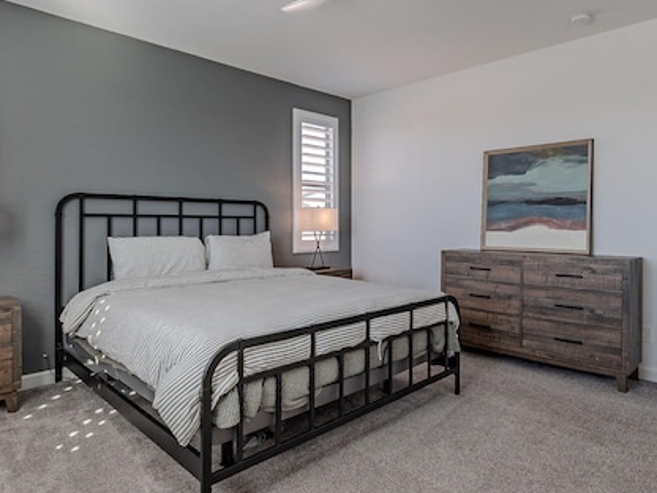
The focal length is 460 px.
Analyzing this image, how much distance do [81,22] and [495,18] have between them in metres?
3.22

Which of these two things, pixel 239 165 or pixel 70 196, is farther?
pixel 239 165

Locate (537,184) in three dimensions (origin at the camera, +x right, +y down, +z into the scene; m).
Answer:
(1.89, -0.57, 4.08)

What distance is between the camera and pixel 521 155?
13.7 feet

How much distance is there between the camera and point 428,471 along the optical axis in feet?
7.50

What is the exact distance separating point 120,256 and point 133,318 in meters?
1.21

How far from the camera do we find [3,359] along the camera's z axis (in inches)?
115

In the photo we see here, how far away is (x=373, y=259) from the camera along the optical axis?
18.4ft

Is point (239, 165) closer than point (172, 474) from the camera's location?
No

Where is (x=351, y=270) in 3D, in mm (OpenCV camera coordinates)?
(272, 274, 5432)

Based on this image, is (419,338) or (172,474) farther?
(419,338)

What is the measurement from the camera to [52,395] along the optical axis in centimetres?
328

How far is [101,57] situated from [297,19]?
164cm

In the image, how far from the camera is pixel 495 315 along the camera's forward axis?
3969mm

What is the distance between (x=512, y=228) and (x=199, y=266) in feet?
9.35

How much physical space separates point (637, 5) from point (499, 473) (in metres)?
3.26

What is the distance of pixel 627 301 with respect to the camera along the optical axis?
3264 mm

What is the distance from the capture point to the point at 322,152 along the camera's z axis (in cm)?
550

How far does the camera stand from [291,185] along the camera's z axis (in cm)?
514

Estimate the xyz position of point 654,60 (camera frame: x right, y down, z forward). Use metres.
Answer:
(2.51, -1.43, 3.40)

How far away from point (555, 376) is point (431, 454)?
1.75 m

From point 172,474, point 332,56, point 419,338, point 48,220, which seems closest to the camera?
point 172,474

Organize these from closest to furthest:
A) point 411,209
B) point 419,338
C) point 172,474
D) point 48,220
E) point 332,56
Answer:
point 172,474 → point 419,338 → point 48,220 → point 332,56 → point 411,209
